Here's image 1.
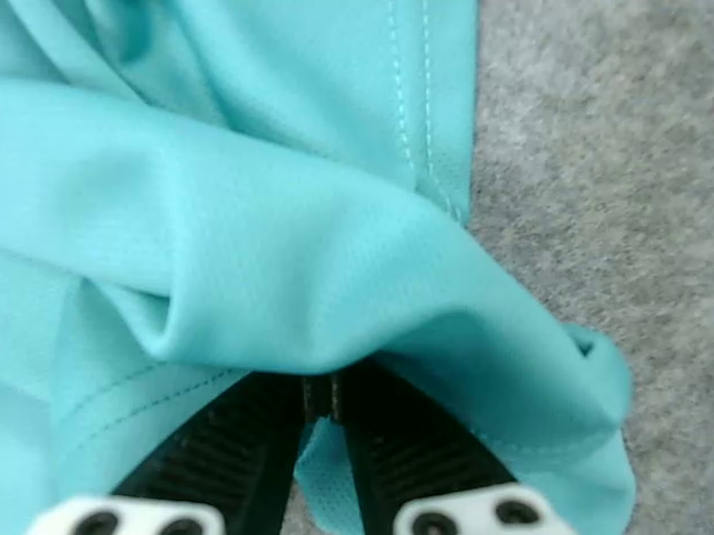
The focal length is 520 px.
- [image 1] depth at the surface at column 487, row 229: 112 millimetres
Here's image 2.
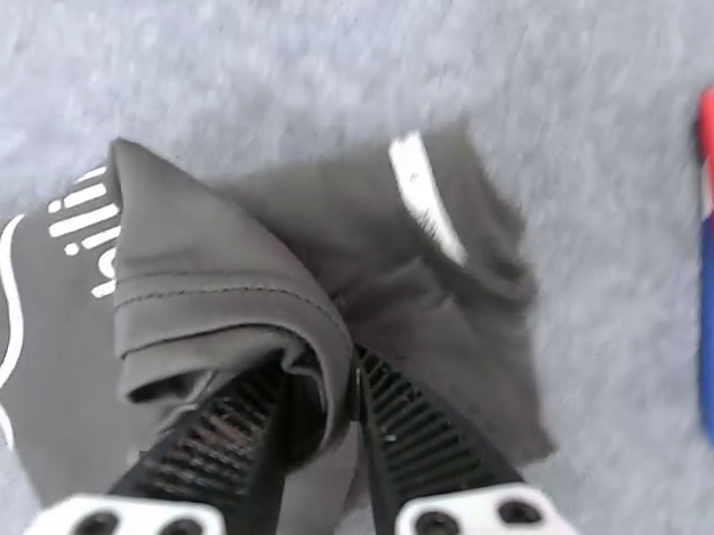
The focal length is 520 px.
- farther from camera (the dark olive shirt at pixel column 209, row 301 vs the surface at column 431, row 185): the surface at column 431, row 185
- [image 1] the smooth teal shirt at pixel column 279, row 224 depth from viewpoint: 93 millimetres
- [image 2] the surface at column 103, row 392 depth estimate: 174 millimetres
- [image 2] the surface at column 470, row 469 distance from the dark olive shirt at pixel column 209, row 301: 71 millimetres
